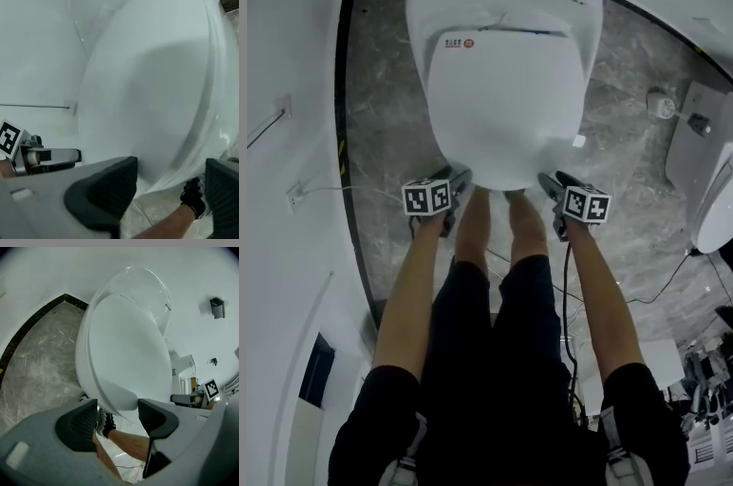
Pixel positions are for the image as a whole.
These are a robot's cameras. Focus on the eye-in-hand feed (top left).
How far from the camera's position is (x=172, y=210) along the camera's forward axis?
0.584 meters

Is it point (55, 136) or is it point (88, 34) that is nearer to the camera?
point (88, 34)

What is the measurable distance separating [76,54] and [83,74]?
14.9cm

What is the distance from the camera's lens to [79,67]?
0.921 m

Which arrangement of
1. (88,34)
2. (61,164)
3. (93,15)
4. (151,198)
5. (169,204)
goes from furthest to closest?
(151,198) > (169,204) > (88,34) > (93,15) > (61,164)

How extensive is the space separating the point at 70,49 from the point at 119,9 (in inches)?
26.41

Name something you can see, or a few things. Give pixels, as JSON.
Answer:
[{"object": "lid", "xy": [154, 100]}]

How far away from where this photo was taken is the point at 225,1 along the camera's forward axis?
0.320 metres

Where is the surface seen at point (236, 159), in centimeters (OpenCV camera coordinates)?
(43.3, 18.6, 35.9)

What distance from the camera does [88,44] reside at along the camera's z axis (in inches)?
17.17

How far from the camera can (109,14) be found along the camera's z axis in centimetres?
34.6

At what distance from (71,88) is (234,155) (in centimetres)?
101.2

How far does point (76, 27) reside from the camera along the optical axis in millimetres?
414

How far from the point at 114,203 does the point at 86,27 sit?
504 mm

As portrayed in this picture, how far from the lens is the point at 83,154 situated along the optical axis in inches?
10.56

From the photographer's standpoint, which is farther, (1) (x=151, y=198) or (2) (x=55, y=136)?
(2) (x=55, y=136)

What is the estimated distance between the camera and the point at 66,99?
897 millimetres

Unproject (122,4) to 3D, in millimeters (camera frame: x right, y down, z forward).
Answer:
(-21, -337, 303)
